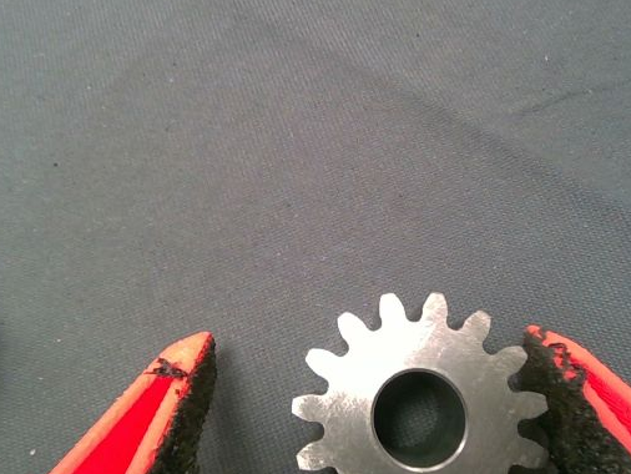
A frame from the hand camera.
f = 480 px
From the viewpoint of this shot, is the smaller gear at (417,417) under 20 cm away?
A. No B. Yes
B

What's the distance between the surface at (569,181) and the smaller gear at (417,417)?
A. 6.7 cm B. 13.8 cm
A

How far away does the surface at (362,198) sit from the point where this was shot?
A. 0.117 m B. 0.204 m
A

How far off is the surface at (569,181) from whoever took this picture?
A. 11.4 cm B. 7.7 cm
A

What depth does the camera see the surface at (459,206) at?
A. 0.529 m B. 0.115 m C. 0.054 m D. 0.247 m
B

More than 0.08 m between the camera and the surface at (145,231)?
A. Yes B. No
A

